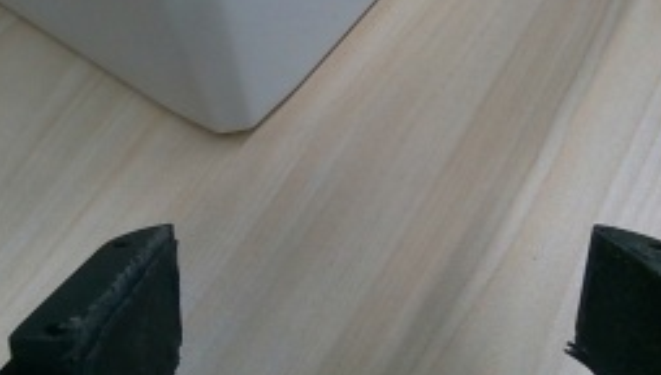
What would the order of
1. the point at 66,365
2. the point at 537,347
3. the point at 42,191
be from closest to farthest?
the point at 66,365
the point at 537,347
the point at 42,191

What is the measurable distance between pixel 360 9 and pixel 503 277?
96mm

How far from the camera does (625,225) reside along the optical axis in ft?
0.53

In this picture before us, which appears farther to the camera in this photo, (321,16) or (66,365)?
(321,16)

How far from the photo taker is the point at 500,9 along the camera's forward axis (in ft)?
0.66

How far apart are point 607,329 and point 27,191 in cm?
16.2

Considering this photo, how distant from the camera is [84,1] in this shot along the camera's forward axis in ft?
0.47

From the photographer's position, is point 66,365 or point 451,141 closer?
point 66,365

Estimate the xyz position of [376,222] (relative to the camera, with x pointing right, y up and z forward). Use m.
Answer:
(0.013, -0.010, 0.164)

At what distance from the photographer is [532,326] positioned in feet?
0.49

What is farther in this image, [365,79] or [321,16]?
[365,79]

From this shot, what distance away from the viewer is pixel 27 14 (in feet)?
0.61

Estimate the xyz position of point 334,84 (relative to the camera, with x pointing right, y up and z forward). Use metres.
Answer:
(0.001, 0.033, 0.186)

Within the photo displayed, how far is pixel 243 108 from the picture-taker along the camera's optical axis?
15.9cm

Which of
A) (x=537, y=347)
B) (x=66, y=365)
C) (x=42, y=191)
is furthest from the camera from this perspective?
(x=42, y=191)

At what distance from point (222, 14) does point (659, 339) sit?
4.09 inches

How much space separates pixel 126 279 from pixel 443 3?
160mm

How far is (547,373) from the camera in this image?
0.474 feet

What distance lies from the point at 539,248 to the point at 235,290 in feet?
0.28

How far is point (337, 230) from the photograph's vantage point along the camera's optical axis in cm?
16.3

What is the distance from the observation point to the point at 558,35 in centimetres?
19.4

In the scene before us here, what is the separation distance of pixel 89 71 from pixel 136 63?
0.04 m

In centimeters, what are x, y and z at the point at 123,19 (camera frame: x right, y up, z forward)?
(-5.0, 4.1, 14.0)
